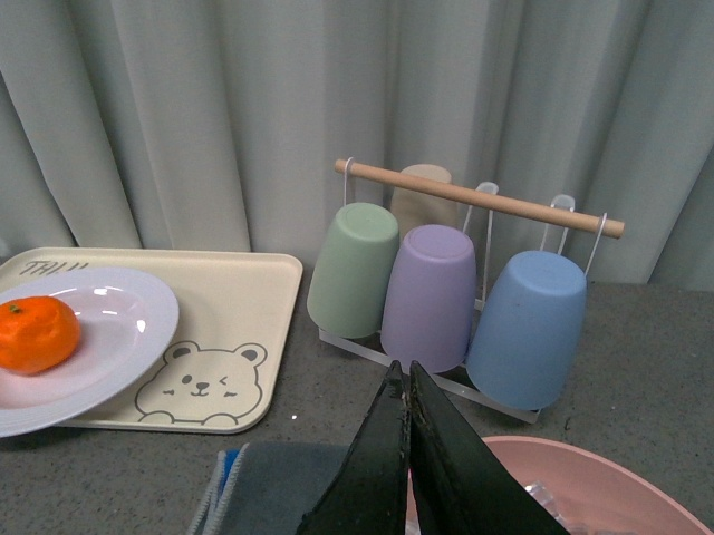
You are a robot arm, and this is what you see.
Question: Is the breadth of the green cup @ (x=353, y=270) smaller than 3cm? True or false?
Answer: False.

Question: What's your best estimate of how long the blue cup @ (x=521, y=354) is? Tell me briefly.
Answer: At its longest, the blue cup @ (x=521, y=354) measures roughly 12.2cm.

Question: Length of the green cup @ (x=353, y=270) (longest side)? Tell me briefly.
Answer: The length of the green cup @ (x=353, y=270) is about 12.1cm.

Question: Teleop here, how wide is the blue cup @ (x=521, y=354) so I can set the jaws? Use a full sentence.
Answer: To fit around the blue cup @ (x=521, y=354), the fingers should spread 6.7cm.

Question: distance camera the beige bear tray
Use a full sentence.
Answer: Measured from the camera, the beige bear tray is 43.7cm away.

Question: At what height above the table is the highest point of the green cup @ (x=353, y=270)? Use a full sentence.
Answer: The top of the green cup @ (x=353, y=270) is 16.4cm above the table.

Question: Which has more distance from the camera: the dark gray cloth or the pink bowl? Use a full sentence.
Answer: Comparing how far the pink bowl and the dark gray cloth are from the camera, the farther is the dark gray cloth.

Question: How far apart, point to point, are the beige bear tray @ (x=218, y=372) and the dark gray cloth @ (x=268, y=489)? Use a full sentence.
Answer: The Euclidean distance from the beige bear tray @ (x=218, y=372) to the dark gray cloth @ (x=268, y=489) measures 14.7cm.

